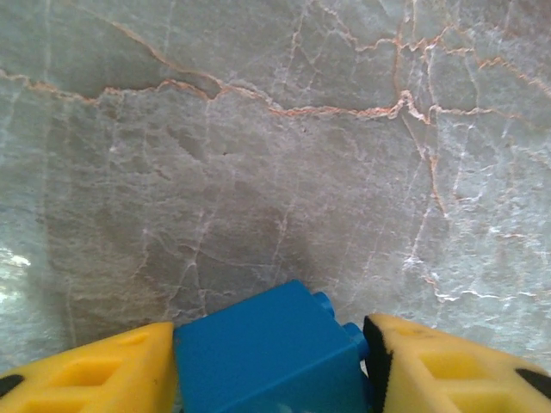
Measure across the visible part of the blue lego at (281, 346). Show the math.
Physical size ~ 4.5 cm
Opposite edges: (175, 346), (367, 346)
Apparent size = 367 - 175 = 192 px
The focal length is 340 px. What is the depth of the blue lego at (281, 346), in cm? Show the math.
Distance from the camera = focal length * physical size / apparent size = 340 * 4.5 / 192 = 8.0 cm
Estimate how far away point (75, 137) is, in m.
0.072
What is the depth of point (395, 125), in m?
0.100
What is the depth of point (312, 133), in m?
0.091
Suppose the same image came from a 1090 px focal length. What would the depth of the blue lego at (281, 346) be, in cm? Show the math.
Distance from the camera = focal length * physical size / apparent size = 1090 * 4.5 / 192 = 25.5 cm
